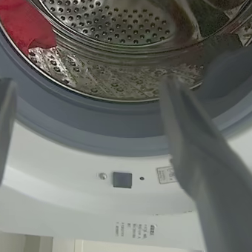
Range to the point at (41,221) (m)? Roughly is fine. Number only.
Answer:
0.45
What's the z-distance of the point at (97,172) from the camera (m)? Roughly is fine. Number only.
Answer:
0.42
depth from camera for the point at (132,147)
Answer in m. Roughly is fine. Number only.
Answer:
0.41
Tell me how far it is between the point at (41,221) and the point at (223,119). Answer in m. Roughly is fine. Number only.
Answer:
0.24
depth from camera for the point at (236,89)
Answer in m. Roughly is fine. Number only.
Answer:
0.39
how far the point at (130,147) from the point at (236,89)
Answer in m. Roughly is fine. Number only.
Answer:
0.13
